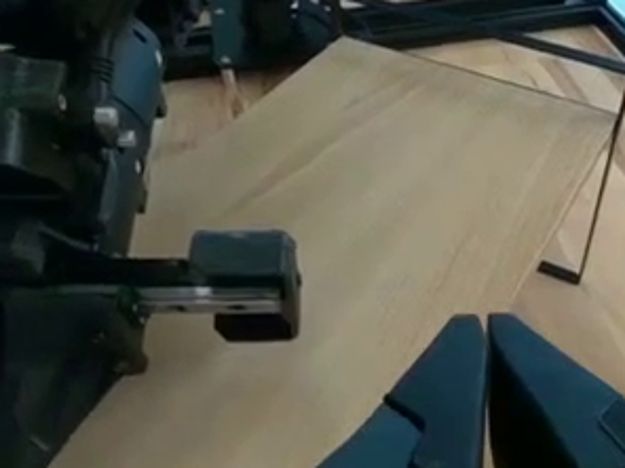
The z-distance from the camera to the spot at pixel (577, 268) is 49.0 centimetres.
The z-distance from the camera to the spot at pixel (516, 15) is 75.3 centimetres.
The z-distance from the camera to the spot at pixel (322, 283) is 31.5 centimetres.
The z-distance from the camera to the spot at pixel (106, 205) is 25.1 centimetres.
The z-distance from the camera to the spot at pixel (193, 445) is 26.5 centimetres.
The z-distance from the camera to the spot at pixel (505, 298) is 29.6 centimetres.
